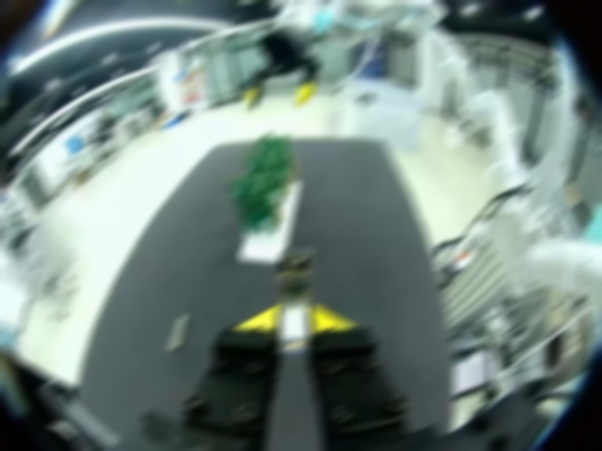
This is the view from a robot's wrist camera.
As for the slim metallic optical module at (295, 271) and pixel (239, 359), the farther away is the slim metallic optical module at (295, 271).
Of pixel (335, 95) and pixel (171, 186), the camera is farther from pixel (335, 95).
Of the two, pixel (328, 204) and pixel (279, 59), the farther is pixel (328, 204).
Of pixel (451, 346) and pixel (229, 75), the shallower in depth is pixel (451, 346).
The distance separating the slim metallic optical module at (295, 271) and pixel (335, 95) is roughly 5496 mm.
